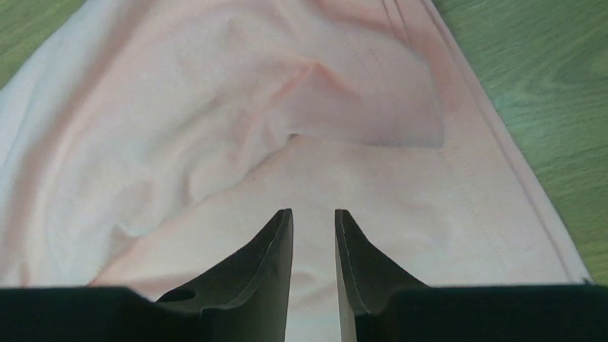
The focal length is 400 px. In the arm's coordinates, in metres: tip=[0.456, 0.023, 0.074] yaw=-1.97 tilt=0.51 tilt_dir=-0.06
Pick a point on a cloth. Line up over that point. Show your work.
Cloth: at (259, 67)
Going straight down, the gripper lands at: (337, 160)
Offset right in the picture ≈ -0.036 m
Offset up in the picture ≈ 0.047 m
Picture right, in the arm's axes = (cos(yaw), sin(yaw)) = (cos(-1.97), sin(-1.97)) = (-0.389, -0.921)
Picture up, in the arm's axes = (-sin(yaw), cos(yaw)) = (0.921, -0.389)
Move = offset right * picture right + offset up * picture up = -0.036 * (-0.389, -0.921) + 0.047 * (0.921, -0.389) = (0.057, 0.015) m
Goal = tip + move = (0.456, 0.023) + (0.057, 0.015) = (0.513, 0.038) m
Distance to move = sqrt(0.057^2 + 0.015^2) = 0.059 m
Lined up already (within 0.02 m)? 0.059 >= 0.02, so no
